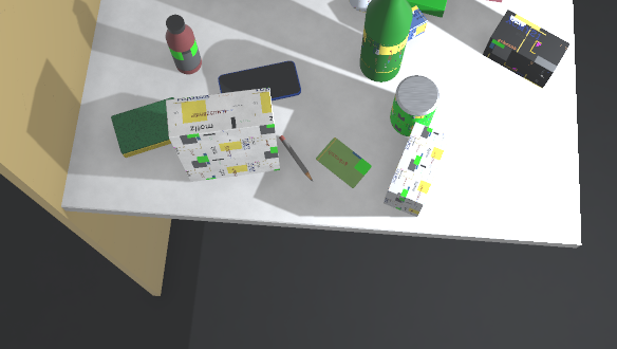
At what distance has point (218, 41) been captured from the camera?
145.1cm

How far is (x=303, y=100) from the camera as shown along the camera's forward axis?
4.643ft

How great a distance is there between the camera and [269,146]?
4.109 ft

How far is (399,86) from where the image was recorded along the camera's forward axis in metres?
1.305

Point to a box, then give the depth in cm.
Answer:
[416,169], 129.1 cm

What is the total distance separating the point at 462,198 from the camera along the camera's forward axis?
53.53 inches

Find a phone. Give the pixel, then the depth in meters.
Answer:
[264, 76], 1.421 meters

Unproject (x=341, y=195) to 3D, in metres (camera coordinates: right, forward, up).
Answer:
(0.058, 1.363, -0.036)

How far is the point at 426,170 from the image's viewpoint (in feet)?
4.235

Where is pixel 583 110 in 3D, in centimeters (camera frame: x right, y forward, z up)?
(86.1, 241.0, 19.9)

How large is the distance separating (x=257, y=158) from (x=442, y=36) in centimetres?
43.5

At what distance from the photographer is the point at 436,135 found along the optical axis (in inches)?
51.54

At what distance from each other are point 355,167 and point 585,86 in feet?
4.427

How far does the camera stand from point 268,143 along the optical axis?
1238mm

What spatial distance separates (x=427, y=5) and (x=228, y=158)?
479 mm
